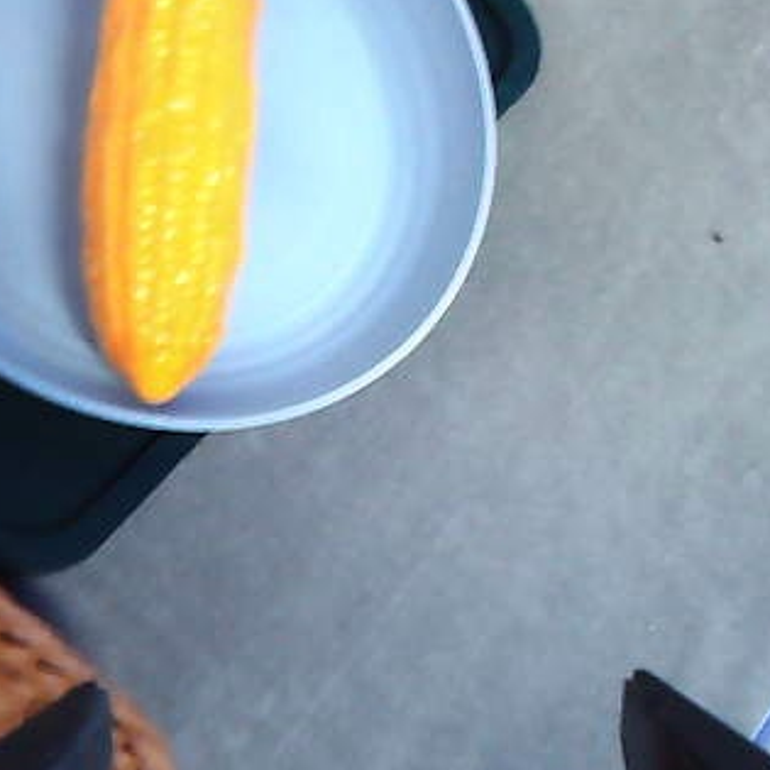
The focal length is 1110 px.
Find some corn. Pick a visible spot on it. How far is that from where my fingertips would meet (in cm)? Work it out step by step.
Where the fingertips would meet: pixel (379, 708), depth ≈ 12.3 cm
Corn: pixel (167, 147), depth ≈ 30.5 cm
Ahead = object depth - fingertip depth = 30.5 - 12.3 = 18.2 cm
Right of the fingertips ≈ -5.7 cm
Down from the fingertips ≈ -11.0 cm
Total distance = √(ahead² + right² + down²) = √(18.2² + (-5.7)² + (-11.0)²) = 22.0 cm
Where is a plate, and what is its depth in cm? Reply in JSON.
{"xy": [377, 147], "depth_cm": 37.4}
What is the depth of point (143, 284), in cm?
30.0
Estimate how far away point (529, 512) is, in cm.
38.8
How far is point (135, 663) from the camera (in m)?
0.334
